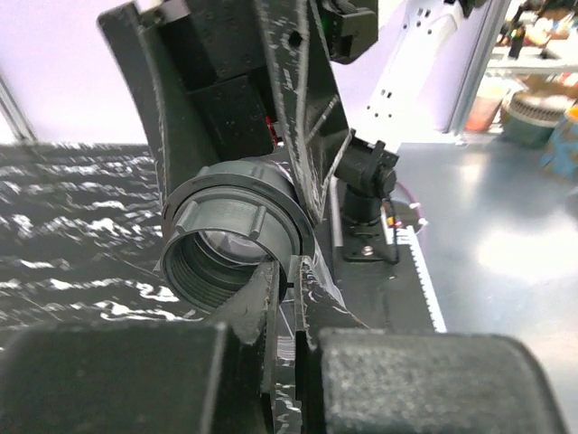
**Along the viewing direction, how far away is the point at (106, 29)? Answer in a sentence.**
I'd say 0.171 metres.

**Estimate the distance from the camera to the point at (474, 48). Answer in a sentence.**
The depth is 0.685 metres.

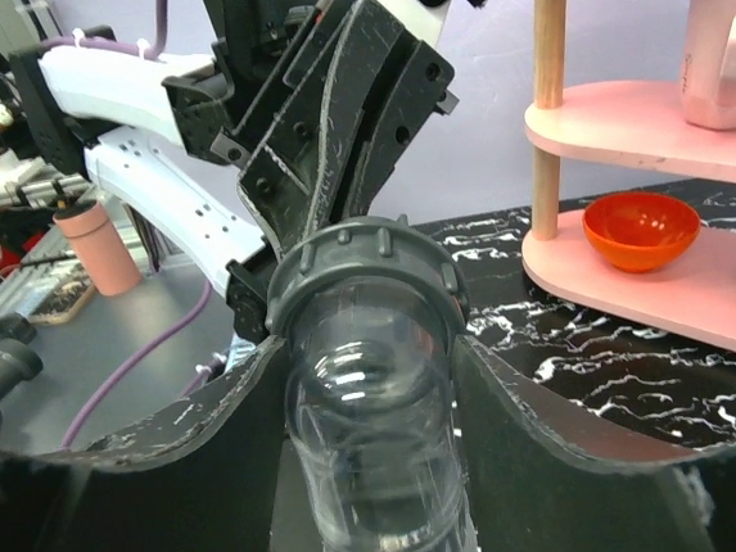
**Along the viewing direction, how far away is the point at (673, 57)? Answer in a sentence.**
I'd say 0.656 metres.

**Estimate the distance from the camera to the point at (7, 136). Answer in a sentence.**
The depth is 1.150 metres.

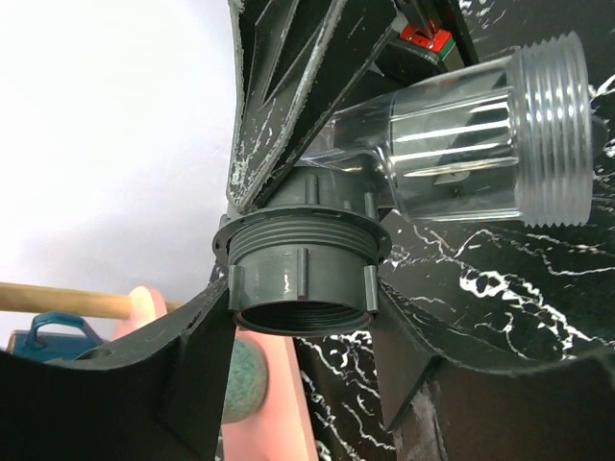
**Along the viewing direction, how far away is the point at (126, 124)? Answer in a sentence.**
I'd say 0.601 metres.

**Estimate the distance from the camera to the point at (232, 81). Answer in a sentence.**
The depth is 0.688 metres.

